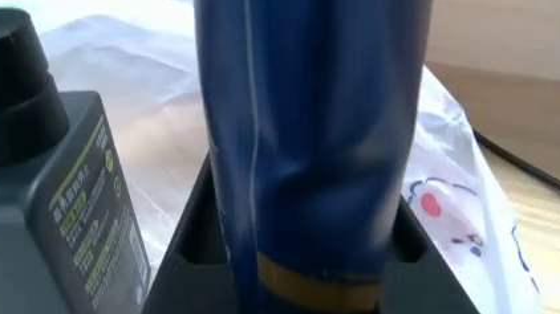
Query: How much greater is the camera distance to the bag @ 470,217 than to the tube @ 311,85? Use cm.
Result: 12.5
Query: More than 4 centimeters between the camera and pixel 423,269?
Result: yes
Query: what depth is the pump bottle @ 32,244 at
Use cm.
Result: 10.9
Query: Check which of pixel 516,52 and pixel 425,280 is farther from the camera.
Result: pixel 516,52
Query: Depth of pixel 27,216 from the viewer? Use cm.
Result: 10.6
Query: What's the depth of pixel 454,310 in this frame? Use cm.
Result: 7.2
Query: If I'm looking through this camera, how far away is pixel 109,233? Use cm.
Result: 15.0
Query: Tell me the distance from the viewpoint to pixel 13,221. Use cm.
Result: 10.5
